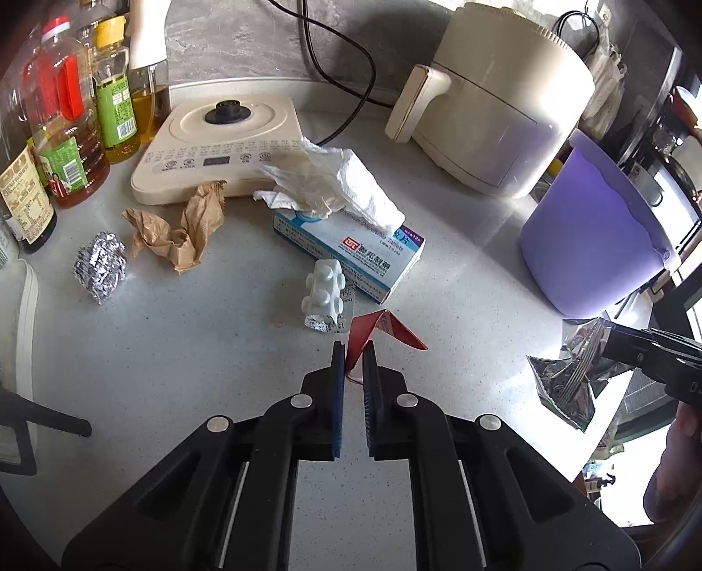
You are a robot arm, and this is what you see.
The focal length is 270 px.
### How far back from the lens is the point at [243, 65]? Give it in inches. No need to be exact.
Approx. 11 inches

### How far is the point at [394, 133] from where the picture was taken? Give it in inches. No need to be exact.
Approx. 12 inches

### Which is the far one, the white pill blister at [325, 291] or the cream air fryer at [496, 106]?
The cream air fryer

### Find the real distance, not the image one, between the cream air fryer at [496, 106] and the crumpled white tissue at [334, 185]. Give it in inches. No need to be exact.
Approx. 9 inches

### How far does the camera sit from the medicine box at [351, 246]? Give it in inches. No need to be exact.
Approx. 7 inches

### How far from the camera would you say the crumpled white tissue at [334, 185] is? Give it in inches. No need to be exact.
Approx. 7 inches

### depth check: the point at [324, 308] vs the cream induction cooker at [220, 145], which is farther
The cream induction cooker at [220, 145]

